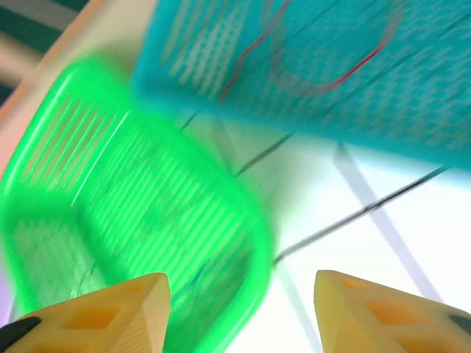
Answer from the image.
how do i move the hand so it points straight at the teal basket at <412, 110>, left/right and up/down Right: 0.146 m / up: 0.016 m.
Along the approach direction, how far is the teal basket at <412, 110> past the fingertips? Roughly 0.175 m.
Relative to the gripper, how far over to the left or right is the green basket at <111, 184>? Left: 0.183 m.
